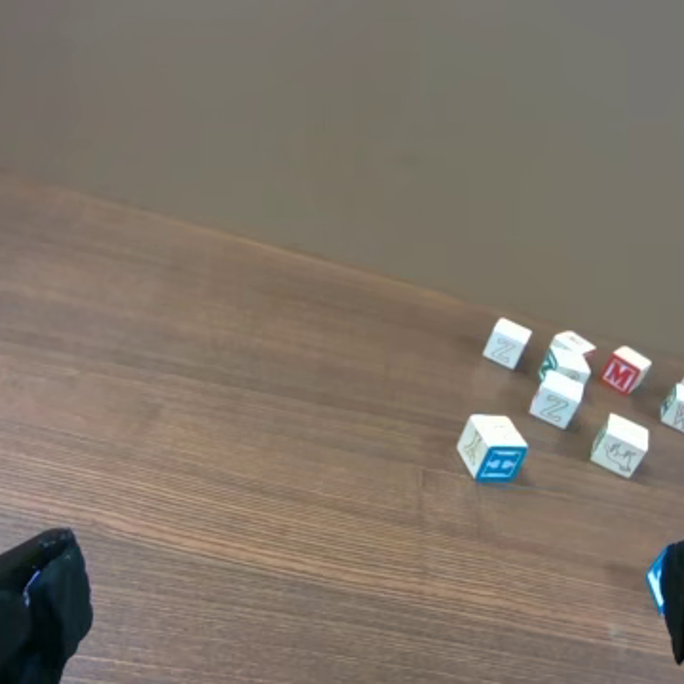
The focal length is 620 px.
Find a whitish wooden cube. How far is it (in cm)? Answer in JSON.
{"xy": [491, 447], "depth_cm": 38.3}
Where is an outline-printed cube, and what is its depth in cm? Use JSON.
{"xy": [559, 396], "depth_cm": 46.8}
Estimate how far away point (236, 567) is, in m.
0.289
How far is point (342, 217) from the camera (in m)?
0.602
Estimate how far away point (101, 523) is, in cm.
28.6
